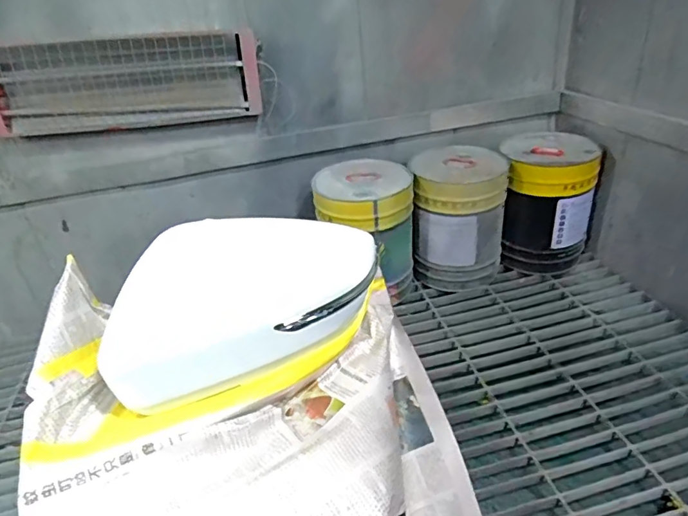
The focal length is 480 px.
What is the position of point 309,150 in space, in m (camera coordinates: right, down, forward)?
(-0.090, -0.284, 1.269)

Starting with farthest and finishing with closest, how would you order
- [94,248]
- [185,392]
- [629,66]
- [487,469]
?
[94,248]
[629,66]
[487,469]
[185,392]

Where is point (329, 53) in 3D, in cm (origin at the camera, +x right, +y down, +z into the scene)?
(-3.6, -52.0, 121.3)

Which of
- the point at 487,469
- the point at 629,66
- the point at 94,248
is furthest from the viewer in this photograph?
the point at 94,248

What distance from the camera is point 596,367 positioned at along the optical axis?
108.8cm

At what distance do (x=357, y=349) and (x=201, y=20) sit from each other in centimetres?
92.0

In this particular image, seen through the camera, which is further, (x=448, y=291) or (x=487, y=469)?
(x=448, y=291)

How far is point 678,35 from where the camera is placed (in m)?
0.927

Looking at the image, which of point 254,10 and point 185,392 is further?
point 254,10

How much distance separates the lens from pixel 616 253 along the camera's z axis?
1.352 meters

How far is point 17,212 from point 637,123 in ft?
4.929

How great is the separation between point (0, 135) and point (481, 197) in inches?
44.55

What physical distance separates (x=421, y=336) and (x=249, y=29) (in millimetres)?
830

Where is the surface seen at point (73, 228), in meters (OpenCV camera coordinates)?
(-0.700, -0.076, 1.240)

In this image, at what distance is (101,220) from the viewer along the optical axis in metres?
1.244

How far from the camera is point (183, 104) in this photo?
1118 millimetres

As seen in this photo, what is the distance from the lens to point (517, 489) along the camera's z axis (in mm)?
880

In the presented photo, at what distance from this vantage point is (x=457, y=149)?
4.318 feet

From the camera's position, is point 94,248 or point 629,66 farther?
point 94,248

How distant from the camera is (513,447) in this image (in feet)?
3.083

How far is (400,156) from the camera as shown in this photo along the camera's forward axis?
1.290 m

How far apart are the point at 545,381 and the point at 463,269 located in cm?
35.2

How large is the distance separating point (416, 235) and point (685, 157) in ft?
2.020
